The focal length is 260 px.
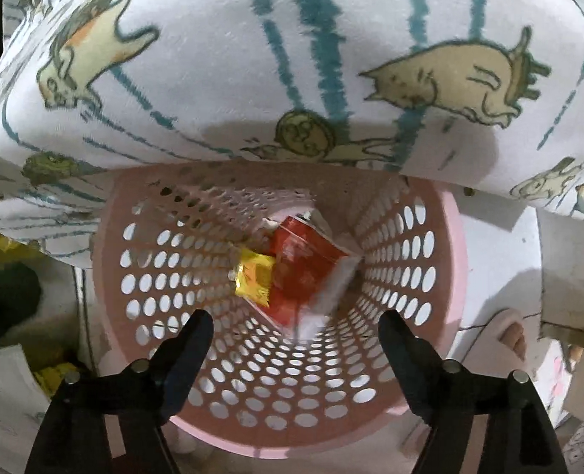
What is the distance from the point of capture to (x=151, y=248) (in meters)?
0.209

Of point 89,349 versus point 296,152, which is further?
point 89,349

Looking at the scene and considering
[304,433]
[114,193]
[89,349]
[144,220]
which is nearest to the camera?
[304,433]

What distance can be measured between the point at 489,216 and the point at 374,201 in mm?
239

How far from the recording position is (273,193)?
30.9 cm

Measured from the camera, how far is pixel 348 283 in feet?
1.013

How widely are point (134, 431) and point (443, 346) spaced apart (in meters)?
0.139

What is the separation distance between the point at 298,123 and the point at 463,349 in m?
0.390

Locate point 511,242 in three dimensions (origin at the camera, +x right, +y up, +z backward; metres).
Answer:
(0.334, -0.006, -0.295)

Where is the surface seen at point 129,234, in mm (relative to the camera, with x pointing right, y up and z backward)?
(-132, 3, -182)

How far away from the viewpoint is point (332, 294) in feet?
0.960

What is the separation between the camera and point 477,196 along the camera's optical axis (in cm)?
31.4

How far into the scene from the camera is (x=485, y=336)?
277 millimetres

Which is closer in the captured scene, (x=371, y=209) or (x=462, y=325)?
(x=371, y=209)

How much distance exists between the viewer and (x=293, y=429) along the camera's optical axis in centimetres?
13.8

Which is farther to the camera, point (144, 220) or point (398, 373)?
point (144, 220)

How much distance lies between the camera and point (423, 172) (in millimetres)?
86

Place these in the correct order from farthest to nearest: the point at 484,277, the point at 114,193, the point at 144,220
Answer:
the point at 484,277
the point at 144,220
the point at 114,193

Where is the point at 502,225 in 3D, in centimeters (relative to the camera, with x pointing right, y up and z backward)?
(31.7, 2.0, -30.0)

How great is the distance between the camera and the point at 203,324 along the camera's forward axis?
0.101 meters

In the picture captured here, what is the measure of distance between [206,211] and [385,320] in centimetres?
22.4

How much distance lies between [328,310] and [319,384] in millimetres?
113

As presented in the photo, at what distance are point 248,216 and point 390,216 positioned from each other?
0.195 m
